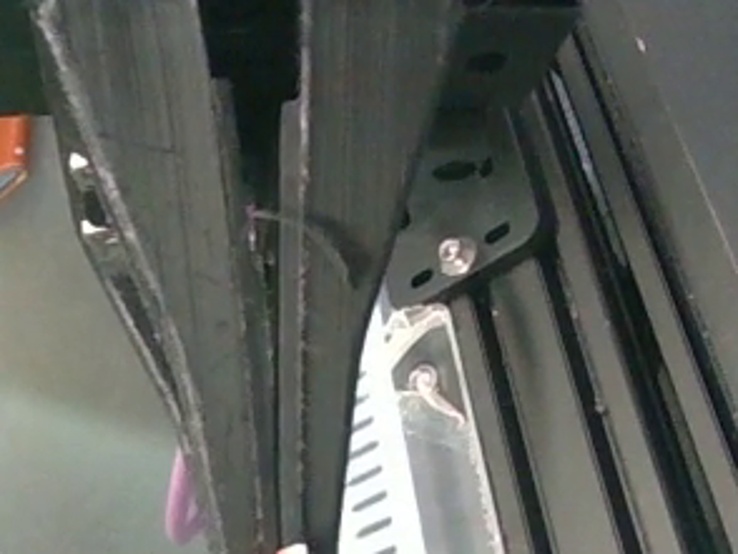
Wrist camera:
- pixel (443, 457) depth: 36 centimetres
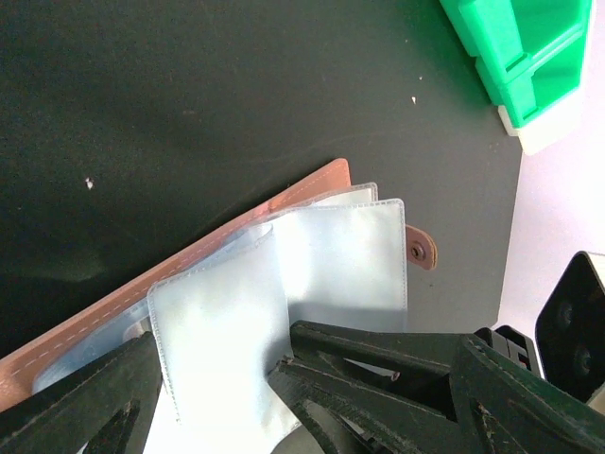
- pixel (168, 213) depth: 11 centimetres
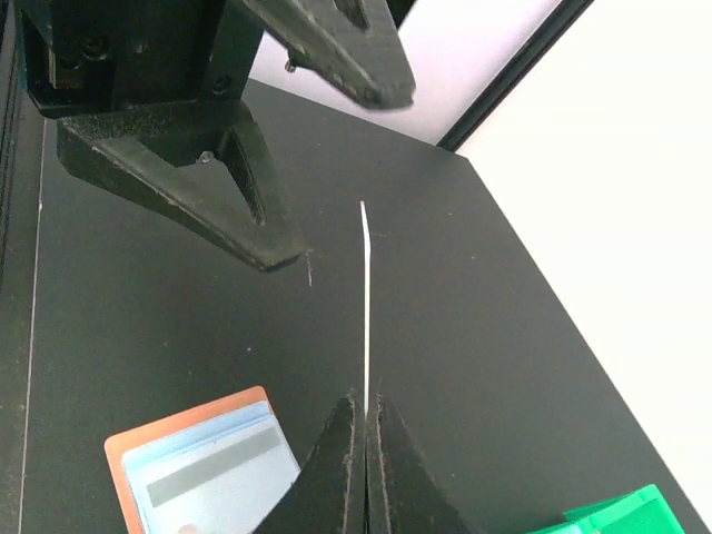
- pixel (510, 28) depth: 74 centimetres
